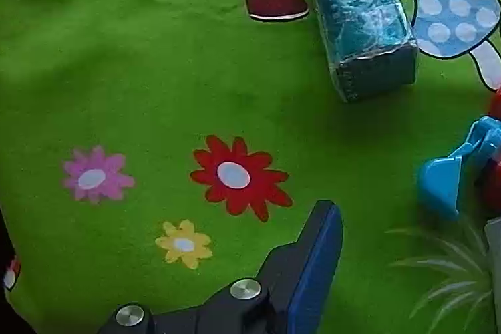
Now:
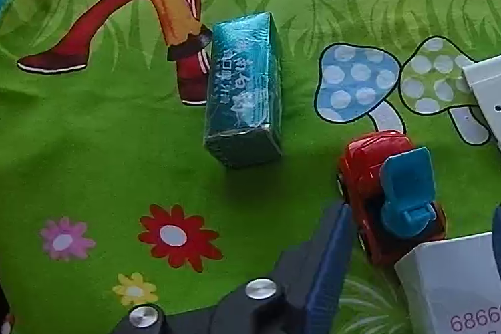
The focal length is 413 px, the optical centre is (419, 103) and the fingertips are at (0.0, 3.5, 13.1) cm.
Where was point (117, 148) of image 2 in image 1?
[165, 64]
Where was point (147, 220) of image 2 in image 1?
[203, 155]
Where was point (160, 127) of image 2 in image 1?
[220, 42]
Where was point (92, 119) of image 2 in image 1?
[137, 26]
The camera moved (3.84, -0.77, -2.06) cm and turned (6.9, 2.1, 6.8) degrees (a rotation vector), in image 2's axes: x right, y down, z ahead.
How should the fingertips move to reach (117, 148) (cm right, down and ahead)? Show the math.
Match in image 1: (165, 64)
Lens distortion: too large to triangulate
Depth by eye: about 14.5 cm
Right of the camera: about -13.3 cm
Down from the camera: about 2.0 cm
From the fingertips = (right, down, depth) - fingertips = (-13.3, 2.0, 14.5) - (0.0, 3.5, 13.1) = (-13.3, -1.5, 1.4) cm
Between the fingers? no
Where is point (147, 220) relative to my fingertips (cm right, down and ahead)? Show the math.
Match in image 1: (203, 155)
Lens distortion: too large to triangulate
Depth by eye: about 13.9 cm
Right of the camera: about -11.2 cm
Down from the camera: about 4.9 cm
From the fingertips = (right, down, depth) - fingertips = (-11.2, 4.9, 13.9) - (0.0, 3.5, 13.1) = (-11.2, 1.4, 0.8) cm
Between the fingers? no
